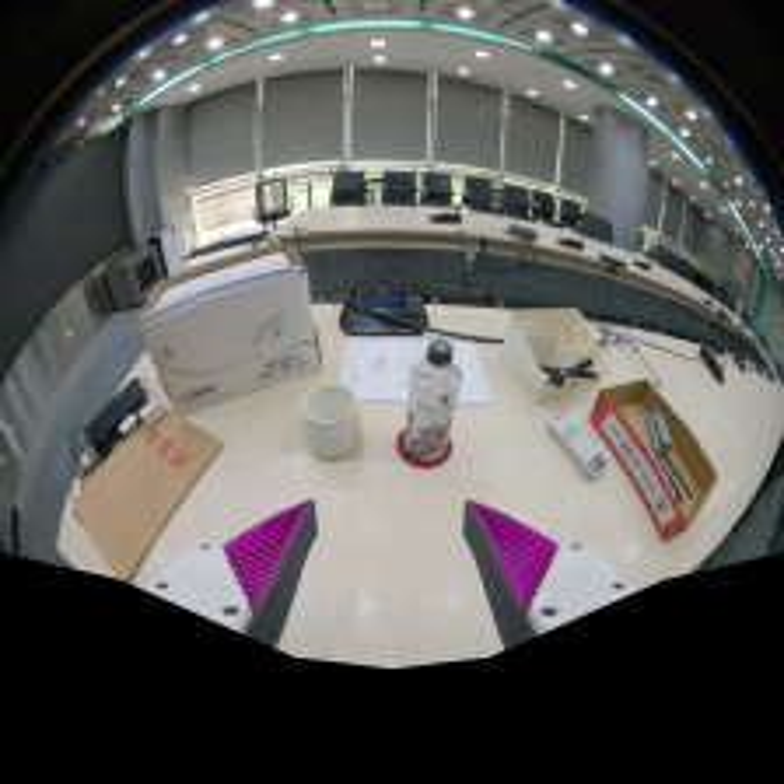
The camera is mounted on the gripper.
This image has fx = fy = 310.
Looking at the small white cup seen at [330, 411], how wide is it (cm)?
7.5cm
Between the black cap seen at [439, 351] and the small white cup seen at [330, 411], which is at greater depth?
the small white cup
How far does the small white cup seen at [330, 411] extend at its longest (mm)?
109mm
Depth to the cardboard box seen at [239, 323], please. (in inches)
18.0in
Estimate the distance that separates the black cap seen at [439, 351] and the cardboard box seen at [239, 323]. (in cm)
33.5cm
